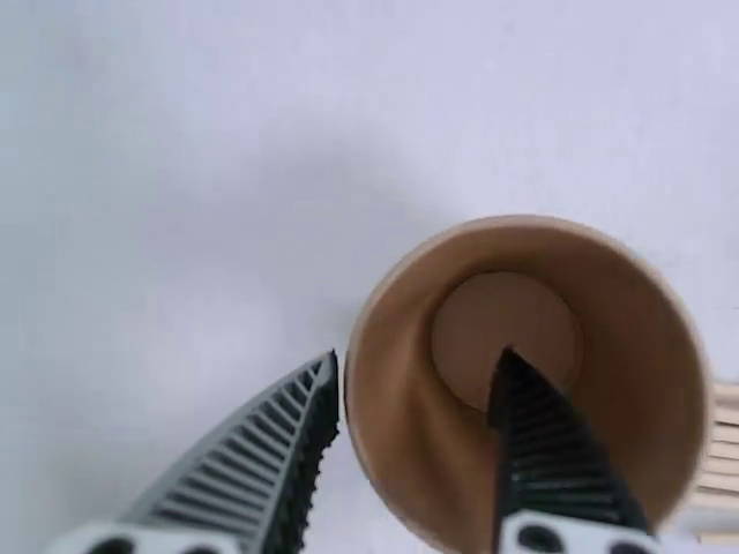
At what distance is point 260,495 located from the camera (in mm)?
86

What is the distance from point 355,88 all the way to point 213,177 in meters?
0.062

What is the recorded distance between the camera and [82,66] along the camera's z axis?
20.3 centimetres

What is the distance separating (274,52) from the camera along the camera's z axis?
0.192m

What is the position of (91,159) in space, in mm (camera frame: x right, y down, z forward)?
(-107, -46, 203)

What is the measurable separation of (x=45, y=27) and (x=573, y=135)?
0.205 meters

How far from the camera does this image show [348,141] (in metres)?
0.191

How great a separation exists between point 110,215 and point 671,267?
20.6 cm

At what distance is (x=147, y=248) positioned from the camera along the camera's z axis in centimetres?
20.2

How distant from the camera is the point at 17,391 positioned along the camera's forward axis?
0.214 metres

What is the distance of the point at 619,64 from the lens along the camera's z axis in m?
0.179

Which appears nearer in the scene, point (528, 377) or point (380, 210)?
point (528, 377)

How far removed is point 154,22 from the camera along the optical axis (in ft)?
0.652

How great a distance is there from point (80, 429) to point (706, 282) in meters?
0.244

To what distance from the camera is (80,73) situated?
203 millimetres

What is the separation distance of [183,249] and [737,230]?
20.0 centimetres

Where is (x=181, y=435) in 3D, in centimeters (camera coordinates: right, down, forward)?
(-7.4, 6.2, 20.7)

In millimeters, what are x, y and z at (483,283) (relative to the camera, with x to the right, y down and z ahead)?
(38, 2, 176)

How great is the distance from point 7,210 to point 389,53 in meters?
0.162

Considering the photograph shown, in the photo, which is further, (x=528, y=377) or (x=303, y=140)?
(x=303, y=140)
